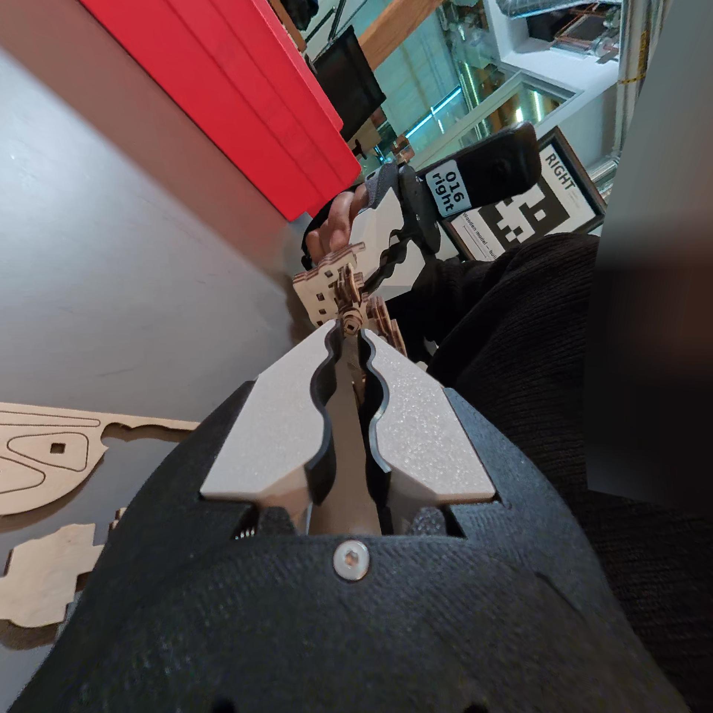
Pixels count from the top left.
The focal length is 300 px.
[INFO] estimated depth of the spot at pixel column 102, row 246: 14.1 centimetres
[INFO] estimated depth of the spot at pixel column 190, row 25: 23.1 centimetres
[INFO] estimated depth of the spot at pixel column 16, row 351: 9.8 centimetres
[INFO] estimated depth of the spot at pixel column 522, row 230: 75.5 centimetres
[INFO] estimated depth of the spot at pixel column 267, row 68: 25.2 centimetres
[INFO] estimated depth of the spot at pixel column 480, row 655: 4.1 centimetres
